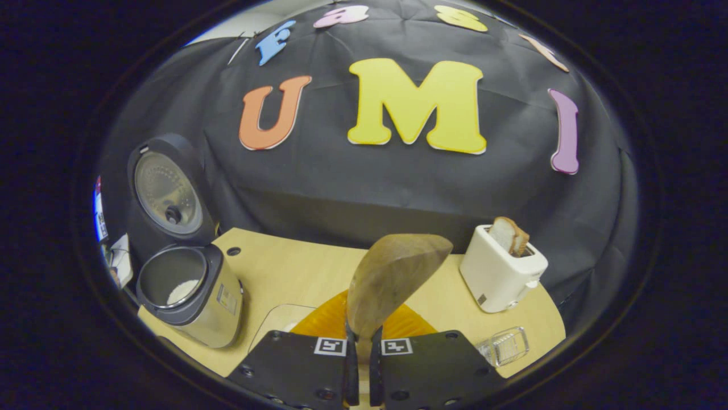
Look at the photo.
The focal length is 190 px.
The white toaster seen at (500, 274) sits 28 cm from the camera.
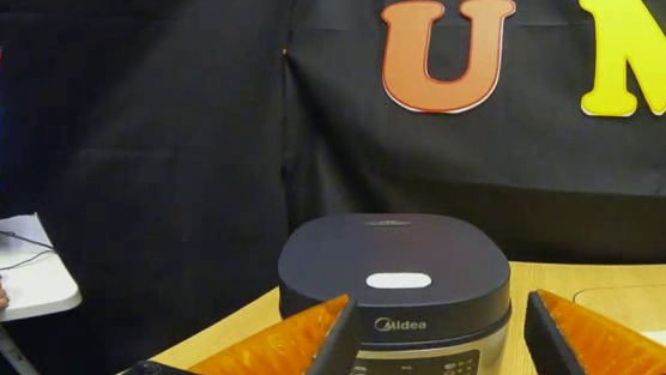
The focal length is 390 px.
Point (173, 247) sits 91 cm from the camera.
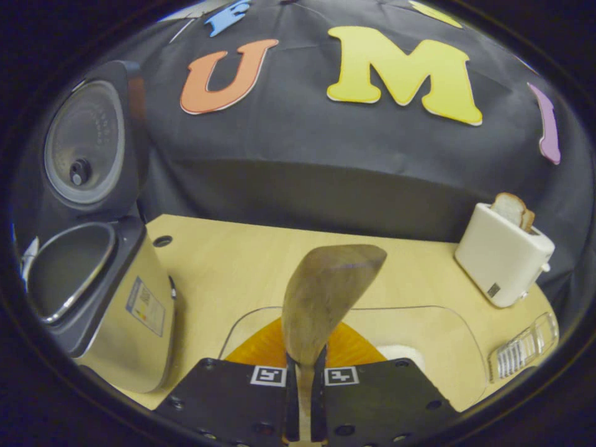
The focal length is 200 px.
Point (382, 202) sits 44 cm from the camera.
